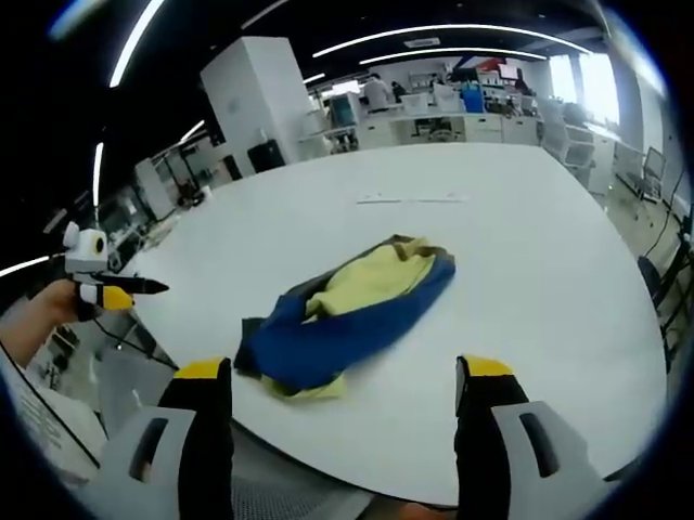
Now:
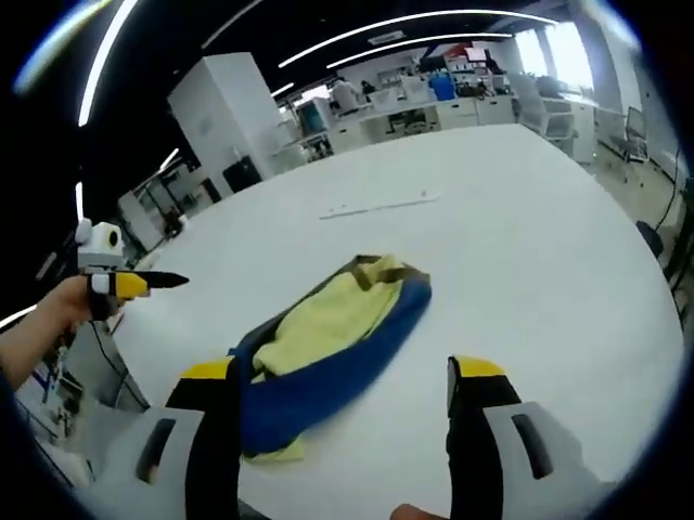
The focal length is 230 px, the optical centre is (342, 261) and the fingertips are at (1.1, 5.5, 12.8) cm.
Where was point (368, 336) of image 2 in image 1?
[407, 292]
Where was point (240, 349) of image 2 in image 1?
[287, 301]
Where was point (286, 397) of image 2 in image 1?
[331, 338]
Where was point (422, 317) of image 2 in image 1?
[448, 287]
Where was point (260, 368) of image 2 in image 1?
[314, 310]
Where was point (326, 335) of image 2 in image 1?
[373, 288]
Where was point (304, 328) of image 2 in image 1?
[354, 282]
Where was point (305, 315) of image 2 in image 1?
[355, 272]
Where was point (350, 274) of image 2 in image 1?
[392, 247]
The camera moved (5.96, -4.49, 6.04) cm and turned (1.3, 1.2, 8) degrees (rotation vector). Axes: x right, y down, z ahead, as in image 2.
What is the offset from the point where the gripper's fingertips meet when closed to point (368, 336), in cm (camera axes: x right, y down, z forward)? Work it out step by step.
Same point in image 1: (407, 292)
Lens distortion: small
Without the rotation = (407, 292) rotated by (-1.3, -1.2, -8) degrees = (406, 288)
Shift in y = 288 - 336 = -48 px
Pixels from centre = 288 - 261 = 27 px
Depth = (focal length × move down - pixels from centre × move ahead) / shift = (230 × (-4.49) - 27 × 6.04) / (-48) = (-1032.7 - 163.08) / (-48) = -1195.78 / (-48) = 24.9 cm
Right of the camera ≈ 2.9 cm
Down from the camera ≈ 8.5 cm
From the fingertips = (right, down, depth) - fingertips = (2.9, 8.5, 24.9) - (1.1, 5.5, 12.8) = (1.8, 3.0, 12.1) cm
Between the fingers? no
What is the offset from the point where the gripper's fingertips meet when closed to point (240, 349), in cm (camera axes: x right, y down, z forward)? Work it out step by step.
Same point in image 1: (287, 301)
Lens distortion: too large to triangulate
Estimated depth ≈ 26.4 cm
Right of the camera ≈ -13.4 cm
Down from the camera ≈ 11.6 cm
From the fingertips = (right, down, depth) - fingertips = (-13.4, 11.6, 26.4) - (1.1, 5.5, 12.8) = (-14.5, 6.1, 13.6) cm
Between the fingers? no
